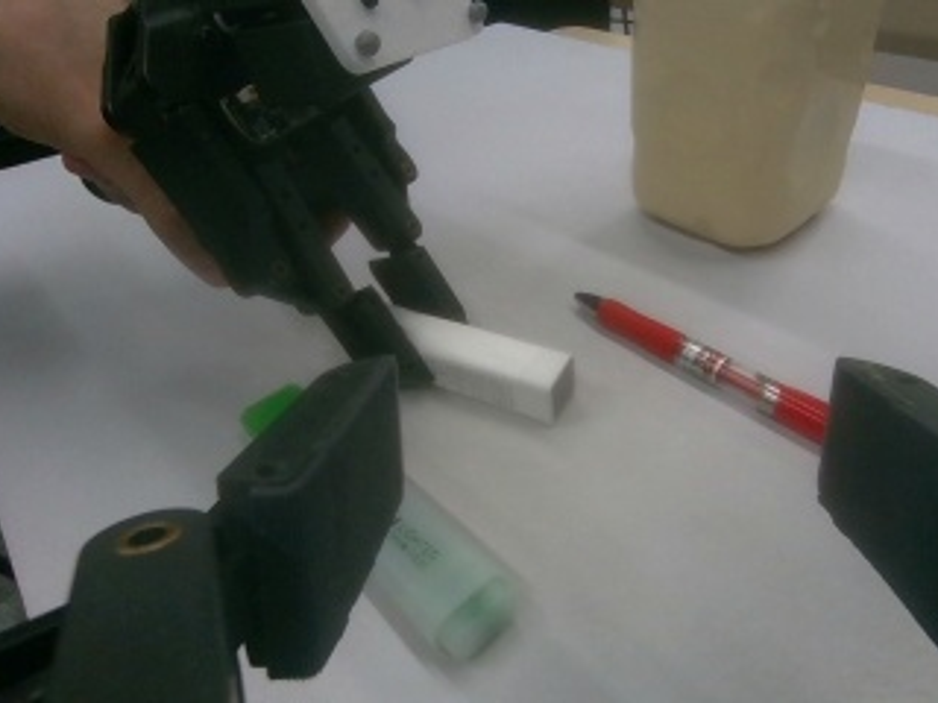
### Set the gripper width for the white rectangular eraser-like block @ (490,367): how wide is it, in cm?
2.4 centimetres.

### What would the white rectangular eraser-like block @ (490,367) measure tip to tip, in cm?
5.9 centimetres.

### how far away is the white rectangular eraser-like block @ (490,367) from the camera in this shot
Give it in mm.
221 millimetres.

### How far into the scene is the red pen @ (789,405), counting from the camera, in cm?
21.1 centimetres.

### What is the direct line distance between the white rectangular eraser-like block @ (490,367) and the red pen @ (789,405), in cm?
10.1 centimetres.

